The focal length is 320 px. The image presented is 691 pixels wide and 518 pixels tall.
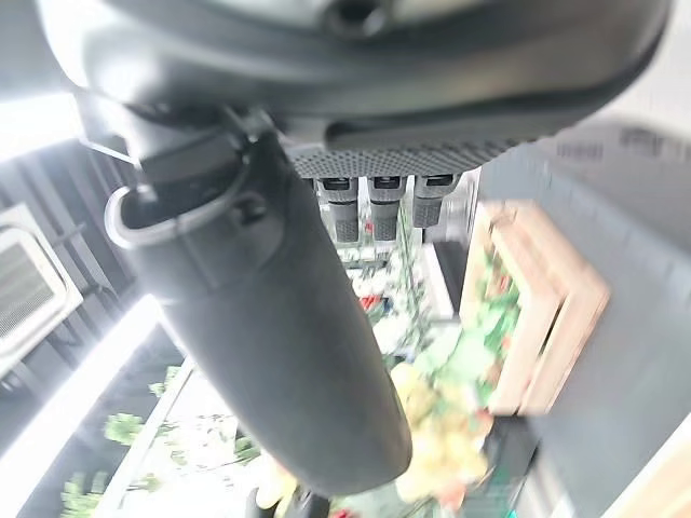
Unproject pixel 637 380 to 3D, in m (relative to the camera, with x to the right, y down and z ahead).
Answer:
(0.445, 0.171, 0.486)

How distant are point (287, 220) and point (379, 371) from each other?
0.143ft

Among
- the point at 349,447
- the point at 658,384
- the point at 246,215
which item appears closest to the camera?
the point at 246,215

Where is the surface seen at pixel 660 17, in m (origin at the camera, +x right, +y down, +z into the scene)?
(0.043, -0.034, 0.043)

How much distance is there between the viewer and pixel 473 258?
92.2 centimetres

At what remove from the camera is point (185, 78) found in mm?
46

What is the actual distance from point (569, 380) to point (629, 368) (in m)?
0.183

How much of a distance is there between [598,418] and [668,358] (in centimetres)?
21.7

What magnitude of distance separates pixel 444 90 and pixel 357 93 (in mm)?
13

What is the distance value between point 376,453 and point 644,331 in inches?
22.96

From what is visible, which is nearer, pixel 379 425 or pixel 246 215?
pixel 246 215

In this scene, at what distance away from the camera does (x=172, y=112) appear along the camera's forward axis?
2.00 inches

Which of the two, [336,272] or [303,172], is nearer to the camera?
[336,272]

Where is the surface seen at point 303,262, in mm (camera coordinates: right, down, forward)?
(-8, -1, 61)

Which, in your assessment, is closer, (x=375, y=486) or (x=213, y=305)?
(x=213, y=305)

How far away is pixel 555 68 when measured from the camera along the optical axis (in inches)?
1.83

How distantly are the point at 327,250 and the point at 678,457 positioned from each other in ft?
1.312

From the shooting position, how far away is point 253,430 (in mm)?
70

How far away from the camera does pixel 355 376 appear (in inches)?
2.81

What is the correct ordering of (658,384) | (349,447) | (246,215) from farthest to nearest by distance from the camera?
(658,384), (349,447), (246,215)

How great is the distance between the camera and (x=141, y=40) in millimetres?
42

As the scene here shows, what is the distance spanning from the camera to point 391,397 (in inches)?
3.24

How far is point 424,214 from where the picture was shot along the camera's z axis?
15.5 centimetres
